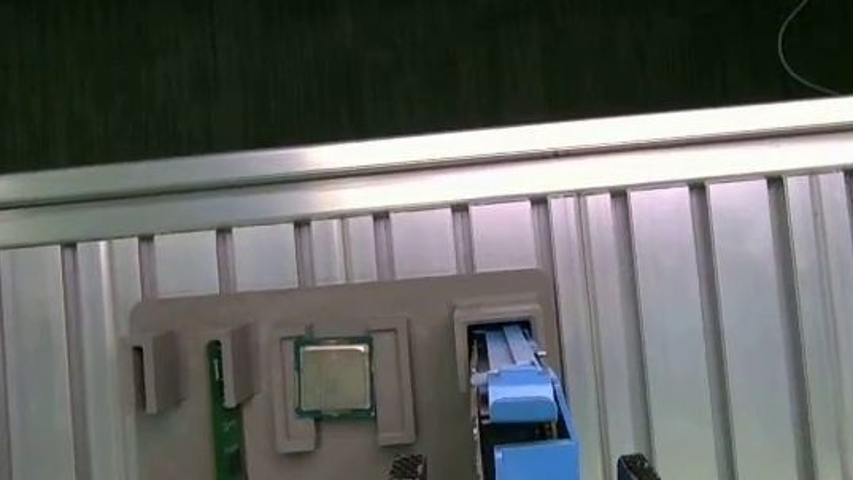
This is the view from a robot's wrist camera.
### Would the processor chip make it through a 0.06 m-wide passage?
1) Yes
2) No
1

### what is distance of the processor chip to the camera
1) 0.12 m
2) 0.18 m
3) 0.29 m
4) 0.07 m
3

